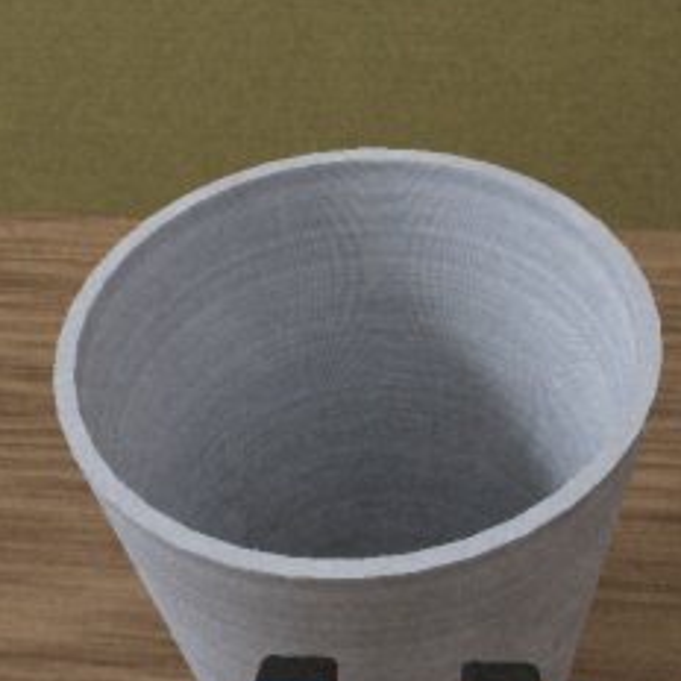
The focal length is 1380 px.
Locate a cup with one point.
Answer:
(365, 432)

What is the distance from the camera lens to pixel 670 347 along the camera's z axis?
358mm

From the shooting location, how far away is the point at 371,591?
18.0 cm

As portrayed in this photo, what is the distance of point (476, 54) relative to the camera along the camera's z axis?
649mm

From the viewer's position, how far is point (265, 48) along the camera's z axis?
0.664m

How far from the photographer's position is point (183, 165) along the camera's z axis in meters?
0.722

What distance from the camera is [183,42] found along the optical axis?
0.668 m

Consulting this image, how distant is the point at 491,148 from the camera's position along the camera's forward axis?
0.686 metres

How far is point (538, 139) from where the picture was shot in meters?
0.679
